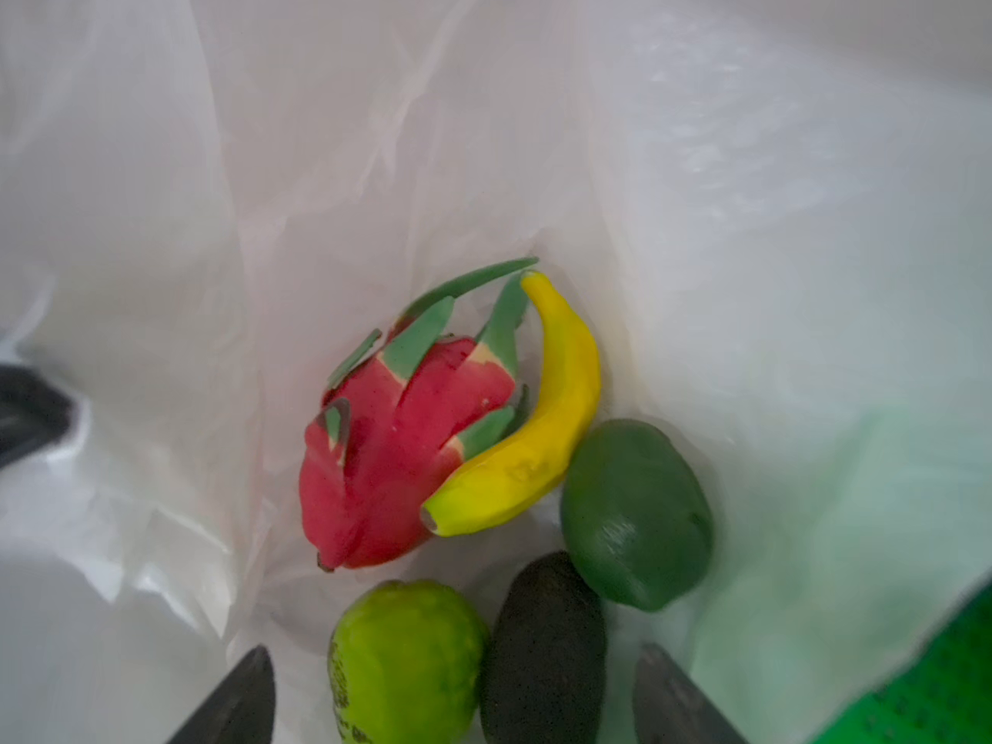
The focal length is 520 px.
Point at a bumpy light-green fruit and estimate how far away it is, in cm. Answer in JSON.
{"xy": [405, 672], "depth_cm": 21.5}
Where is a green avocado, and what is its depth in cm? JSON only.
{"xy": [632, 515], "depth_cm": 21.2}
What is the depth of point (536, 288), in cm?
28.4
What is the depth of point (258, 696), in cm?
8.6
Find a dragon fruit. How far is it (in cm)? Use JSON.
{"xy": [390, 465], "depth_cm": 23.8}
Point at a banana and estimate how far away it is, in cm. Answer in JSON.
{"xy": [532, 434], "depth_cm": 25.1}
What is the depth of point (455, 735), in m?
0.22
